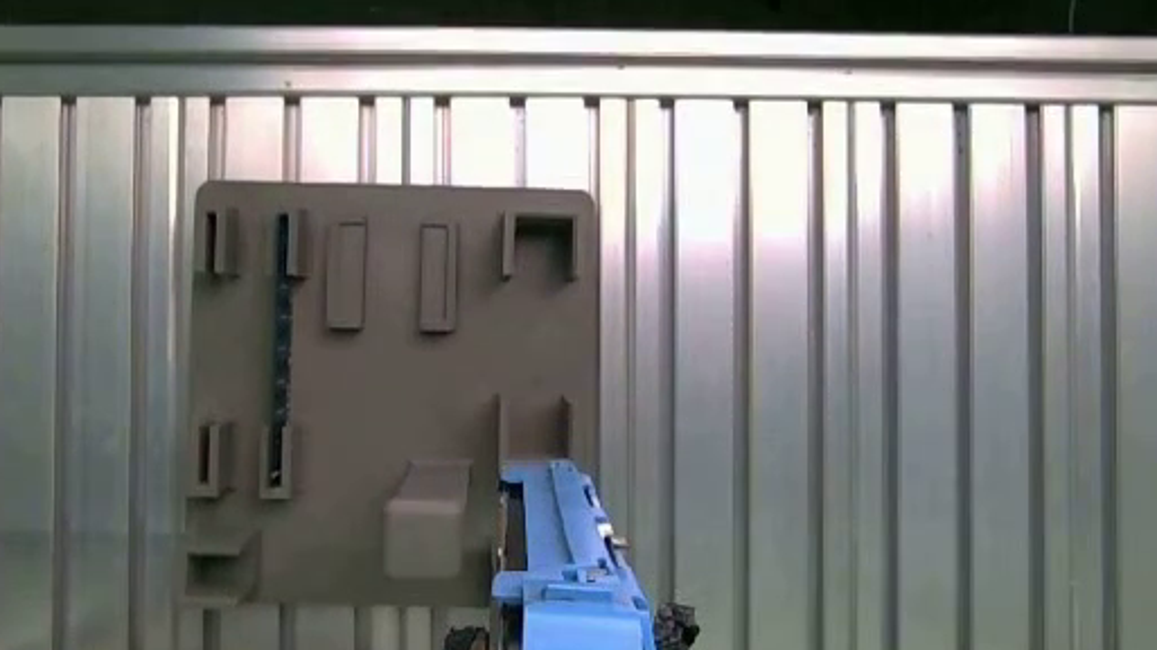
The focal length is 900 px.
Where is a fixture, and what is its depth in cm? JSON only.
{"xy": [386, 353], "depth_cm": 45.8}
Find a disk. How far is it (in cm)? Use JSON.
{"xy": [560, 578], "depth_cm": 15.4}
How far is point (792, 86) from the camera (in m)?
0.476
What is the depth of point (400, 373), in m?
0.458
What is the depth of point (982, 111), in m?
0.478
